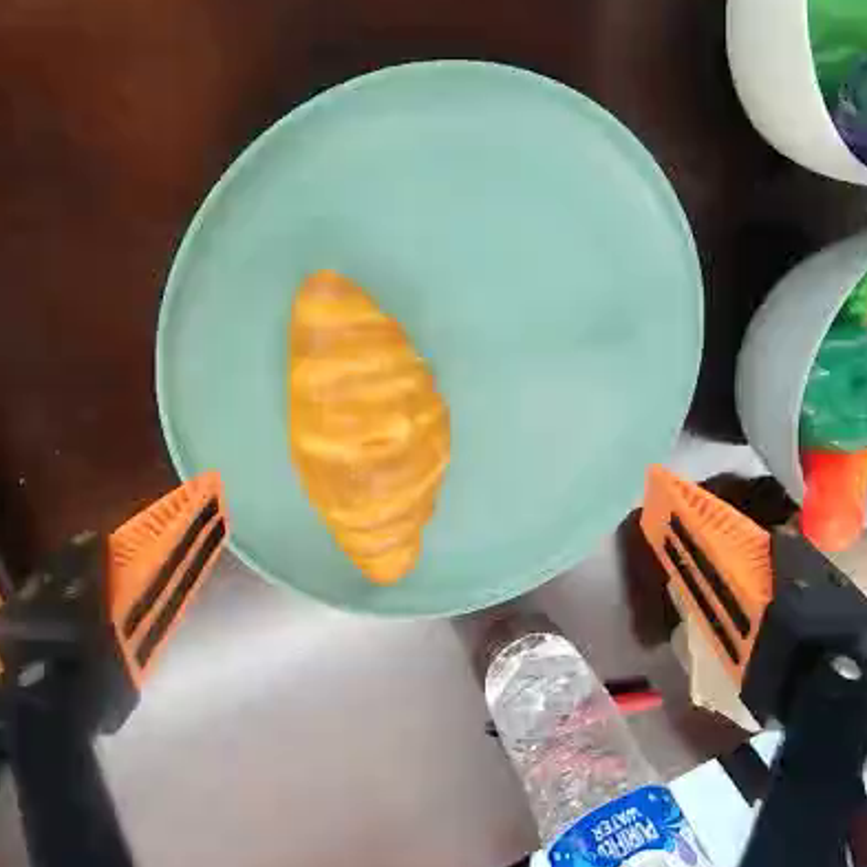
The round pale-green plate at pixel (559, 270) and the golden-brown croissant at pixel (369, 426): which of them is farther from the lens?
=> round pale-green plate
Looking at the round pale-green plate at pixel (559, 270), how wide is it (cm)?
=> 25.0
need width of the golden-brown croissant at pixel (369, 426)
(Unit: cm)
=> 6.3
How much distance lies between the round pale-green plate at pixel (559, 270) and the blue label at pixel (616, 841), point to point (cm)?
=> 24.3
